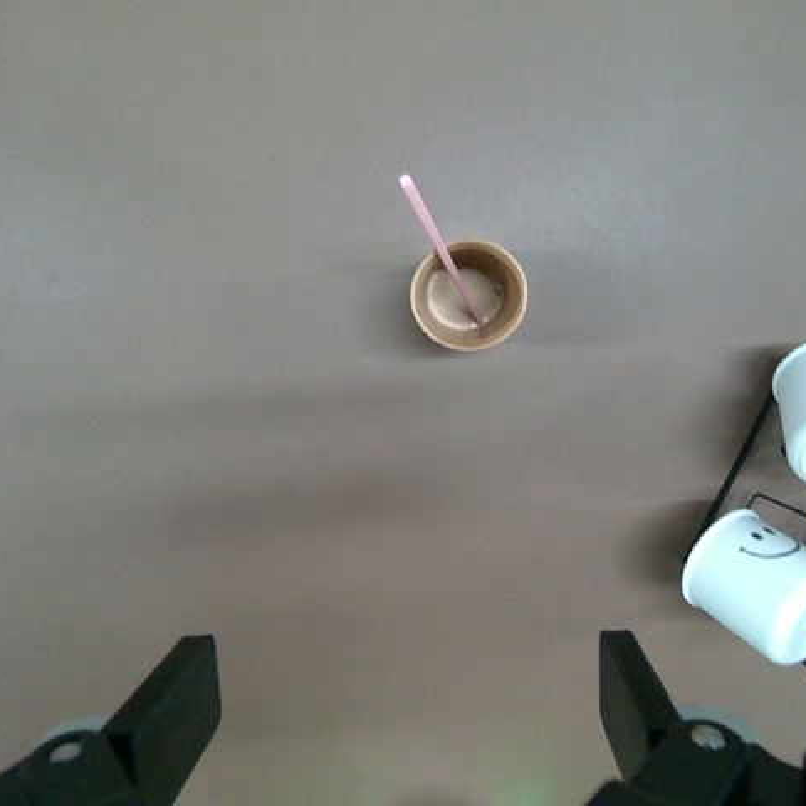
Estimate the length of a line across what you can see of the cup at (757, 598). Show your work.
Physical span ≈ 8.4 cm
Endpoints: (735, 632), (795, 541)
Apparent span = √((795 − 735)² + (632 − 541)²) = 109 px
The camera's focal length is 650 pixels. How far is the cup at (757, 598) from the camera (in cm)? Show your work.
Depth = focal length × physical span ÷ apparent span = 650 × 8.4 ÷ 109 = 50.1 cm
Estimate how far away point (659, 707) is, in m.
0.114
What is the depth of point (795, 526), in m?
0.608
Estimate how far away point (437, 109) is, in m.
0.549
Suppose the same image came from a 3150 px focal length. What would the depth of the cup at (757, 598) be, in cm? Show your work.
Depth = focal length × physical span ÷ apparent span = 3150 × 8.4 ÷ 109 = 242.8 cm
